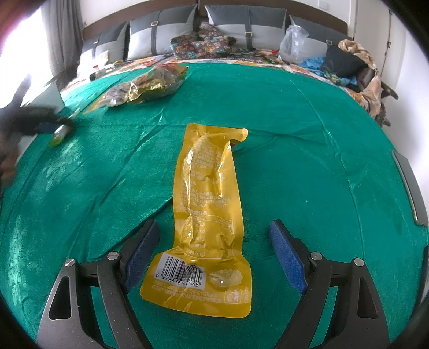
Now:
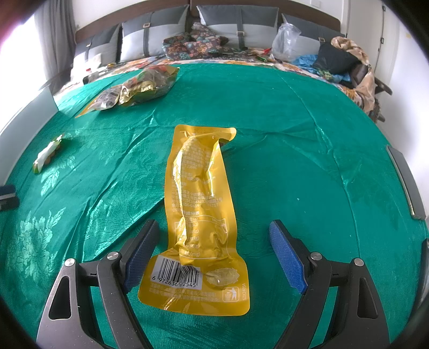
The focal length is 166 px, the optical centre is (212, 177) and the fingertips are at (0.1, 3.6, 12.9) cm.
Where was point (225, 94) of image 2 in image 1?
[234, 95]
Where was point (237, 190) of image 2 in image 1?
[247, 191]
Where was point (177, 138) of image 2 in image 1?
[188, 137]
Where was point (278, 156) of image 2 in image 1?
[287, 158]
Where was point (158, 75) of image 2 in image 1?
[167, 74]
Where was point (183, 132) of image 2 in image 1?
[194, 131]
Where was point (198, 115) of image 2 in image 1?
[207, 115]
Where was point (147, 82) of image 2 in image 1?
[156, 80]
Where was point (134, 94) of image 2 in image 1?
[143, 92]
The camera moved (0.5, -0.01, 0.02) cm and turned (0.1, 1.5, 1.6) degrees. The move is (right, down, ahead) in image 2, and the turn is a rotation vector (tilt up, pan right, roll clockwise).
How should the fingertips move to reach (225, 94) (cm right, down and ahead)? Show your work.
Same point in image 1: (234, 95)
Lens distortion: small
Corrected for the turn = (234, 95) rotated by (-0.1, -1.5, -1.6) degrees = (227, 95)
Parallax in x = 227 - 225 = 2 px, too small to triangulate
Depth by eye: about 25.6 cm
Right of the camera: about 2.3 cm
Down from the camera: about -13.9 cm
From the fingertips = (right, down, depth) - fingertips = (2.3, -13.9, 25.6) - (0.1, 3.6, 12.9) = (2.2, -17.5, 12.7) cm
Between the fingers? no
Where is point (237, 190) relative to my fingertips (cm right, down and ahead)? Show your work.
Same point in image 1: (247, 191)
Lens distortion: small
Corrected for the turn = (247, 191) rotated by (-0.1, -1.5, -1.6) degrees = (243, 190)
Parallax in x = 243 - 237 = 6 px, too small to triangulate
Depth by eye: about 13.9 cm
Right of the camera = (x - centre x) * depth / focal length = (237 - 212) * 13.9 / 166 = 2.1 cm
Down from the camera = (y - centre y) * depth / focal length = (190 - 177) * 13.9 / 166 = 1.1 cm
From the fingertips = (right, down, depth) - fingertips = (2.1, 1.1, 13.9) - (0.1, 3.6, 12.9) = (2.0, -2.5, 1.0) cm
Between the fingers? no
